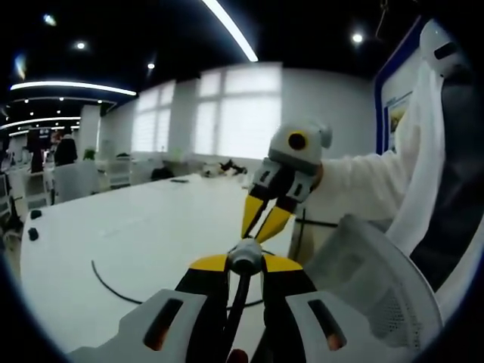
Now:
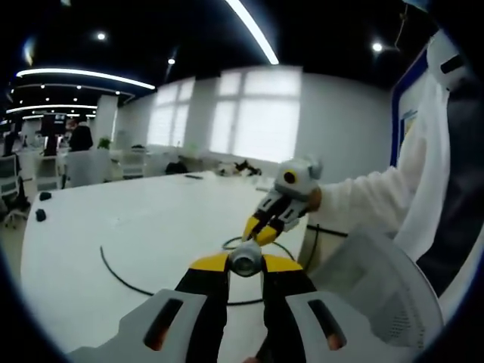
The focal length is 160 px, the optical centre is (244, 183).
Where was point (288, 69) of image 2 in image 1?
[268, 65]
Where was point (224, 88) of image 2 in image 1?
[205, 89]
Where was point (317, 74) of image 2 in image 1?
[297, 68]
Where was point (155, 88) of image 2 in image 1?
[136, 94]
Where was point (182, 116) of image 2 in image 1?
[165, 121]
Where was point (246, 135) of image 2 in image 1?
[230, 135]
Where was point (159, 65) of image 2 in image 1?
[139, 70]
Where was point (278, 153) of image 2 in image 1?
[262, 150]
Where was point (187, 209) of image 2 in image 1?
[174, 214]
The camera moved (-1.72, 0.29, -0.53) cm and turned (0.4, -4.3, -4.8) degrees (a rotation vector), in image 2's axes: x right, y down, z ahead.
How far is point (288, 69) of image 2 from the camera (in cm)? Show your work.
In image 1: (268, 65)
Lens distortion: too large to triangulate
Depth ≈ 202.9 cm
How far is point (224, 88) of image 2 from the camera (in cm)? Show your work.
In image 1: (205, 89)
Lens distortion: too large to triangulate
Depth ≈ 251.3 cm
